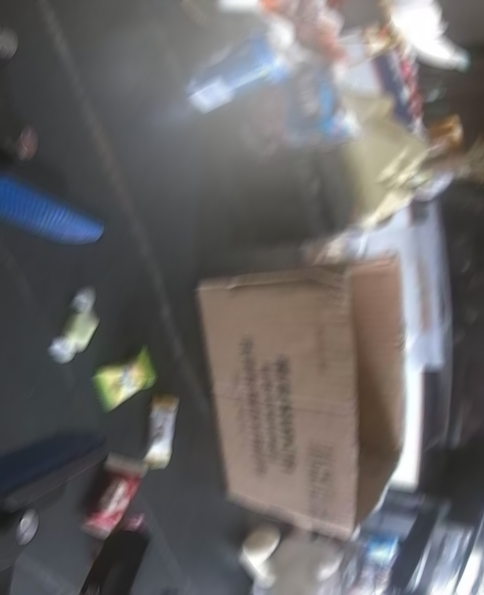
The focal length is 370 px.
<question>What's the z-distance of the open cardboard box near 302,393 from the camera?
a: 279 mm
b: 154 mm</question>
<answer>a</answer>
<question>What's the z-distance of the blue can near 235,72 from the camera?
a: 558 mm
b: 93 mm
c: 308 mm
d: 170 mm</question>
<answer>c</answer>
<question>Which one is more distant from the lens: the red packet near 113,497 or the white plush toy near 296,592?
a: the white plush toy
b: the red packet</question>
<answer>a</answer>
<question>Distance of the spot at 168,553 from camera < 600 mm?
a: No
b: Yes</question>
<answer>b</answer>
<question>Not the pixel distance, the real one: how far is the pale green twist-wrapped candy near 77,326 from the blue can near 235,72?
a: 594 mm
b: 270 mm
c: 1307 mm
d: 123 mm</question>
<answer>b</answer>
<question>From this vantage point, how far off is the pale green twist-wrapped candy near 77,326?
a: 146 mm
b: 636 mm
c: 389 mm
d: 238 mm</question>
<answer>d</answer>
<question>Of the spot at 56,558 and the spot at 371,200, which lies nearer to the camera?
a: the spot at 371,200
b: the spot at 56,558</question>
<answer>b</answer>
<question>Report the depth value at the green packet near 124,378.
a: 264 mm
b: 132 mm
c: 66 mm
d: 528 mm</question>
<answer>a</answer>
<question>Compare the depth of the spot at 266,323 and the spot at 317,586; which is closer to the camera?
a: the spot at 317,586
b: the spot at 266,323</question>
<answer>b</answer>
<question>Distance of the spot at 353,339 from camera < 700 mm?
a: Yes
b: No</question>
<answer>a</answer>
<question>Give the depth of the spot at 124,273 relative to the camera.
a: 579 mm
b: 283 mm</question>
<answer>b</answer>
